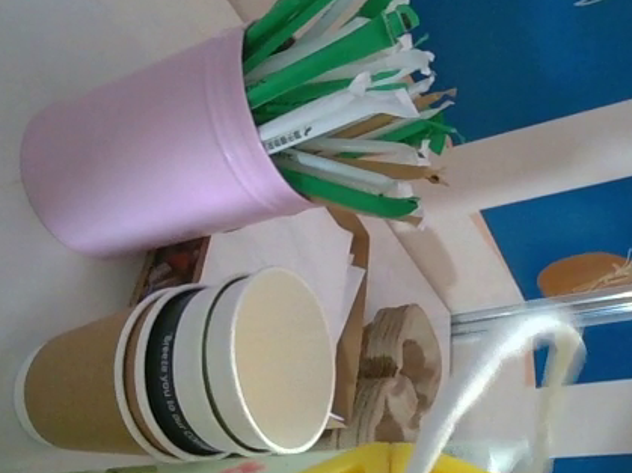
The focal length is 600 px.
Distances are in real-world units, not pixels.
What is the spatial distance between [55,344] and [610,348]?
32.50 inches

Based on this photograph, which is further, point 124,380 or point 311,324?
point 311,324

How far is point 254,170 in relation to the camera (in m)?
0.30

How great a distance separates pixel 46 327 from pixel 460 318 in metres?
0.78

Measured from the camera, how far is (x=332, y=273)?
58.4cm

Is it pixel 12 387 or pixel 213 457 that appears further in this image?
pixel 12 387

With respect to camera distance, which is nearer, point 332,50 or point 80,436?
point 332,50

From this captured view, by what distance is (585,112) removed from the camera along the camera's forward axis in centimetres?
63.6

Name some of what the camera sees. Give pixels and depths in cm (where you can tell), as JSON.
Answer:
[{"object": "pink straw holder", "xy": [147, 164], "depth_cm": 32.1}, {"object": "white cord handle", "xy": [460, 393]}]

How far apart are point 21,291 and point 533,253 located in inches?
27.66

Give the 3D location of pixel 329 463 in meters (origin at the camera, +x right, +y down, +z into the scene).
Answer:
(0.002, 0.032, 0.083)

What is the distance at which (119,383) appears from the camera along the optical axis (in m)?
0.27

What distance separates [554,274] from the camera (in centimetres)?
89.2

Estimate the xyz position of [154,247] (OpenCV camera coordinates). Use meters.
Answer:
(-0.101, 0.007, 0.387)

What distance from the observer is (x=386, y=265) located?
801 mm

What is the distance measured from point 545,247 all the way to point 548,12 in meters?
0.39

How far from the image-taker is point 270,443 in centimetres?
25.2

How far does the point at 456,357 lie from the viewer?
1.00 m
